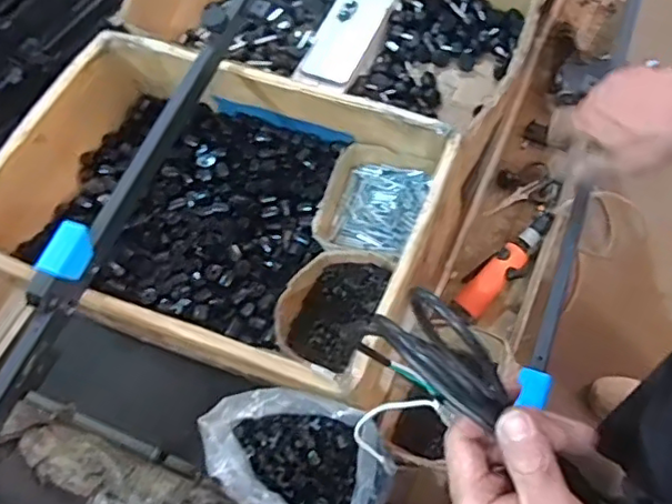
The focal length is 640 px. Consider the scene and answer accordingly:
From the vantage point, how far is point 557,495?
36.3 cm

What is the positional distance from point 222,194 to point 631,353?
101.4 centimetres

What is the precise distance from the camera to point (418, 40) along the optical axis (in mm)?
1001

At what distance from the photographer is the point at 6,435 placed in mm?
687

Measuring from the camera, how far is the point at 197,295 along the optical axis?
34.45 inches

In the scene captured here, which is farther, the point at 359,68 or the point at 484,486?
the point at 359,68

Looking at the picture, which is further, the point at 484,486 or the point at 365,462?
the point at 365,462

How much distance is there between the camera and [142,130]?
0.969 m

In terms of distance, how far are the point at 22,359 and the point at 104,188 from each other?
324 millimetres

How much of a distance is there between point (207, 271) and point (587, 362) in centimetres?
94.4

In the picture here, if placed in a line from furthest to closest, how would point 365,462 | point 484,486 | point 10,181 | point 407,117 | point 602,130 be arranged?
point 10,181, point 407,117, point 365,462, point 602,130, point 484,486

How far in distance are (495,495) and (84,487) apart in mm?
420

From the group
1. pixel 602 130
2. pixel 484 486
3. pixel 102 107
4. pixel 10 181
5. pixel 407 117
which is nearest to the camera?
pixel 484 486

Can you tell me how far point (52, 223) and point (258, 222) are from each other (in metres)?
0.270

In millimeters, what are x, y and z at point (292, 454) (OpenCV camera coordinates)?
(-42, 213, 705)

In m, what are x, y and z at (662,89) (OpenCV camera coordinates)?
(0.271, -0.135, 0.494)

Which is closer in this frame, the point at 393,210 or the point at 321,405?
the point at 321,405

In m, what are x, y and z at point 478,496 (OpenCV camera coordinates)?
(0.087, 0.147, 0.387)

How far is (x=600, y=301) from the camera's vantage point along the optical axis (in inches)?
55.96

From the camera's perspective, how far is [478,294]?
857 mm

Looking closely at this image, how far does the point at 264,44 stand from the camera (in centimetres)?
107.5

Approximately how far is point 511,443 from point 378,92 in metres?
0.691

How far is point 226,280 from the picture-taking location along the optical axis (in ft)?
2.906
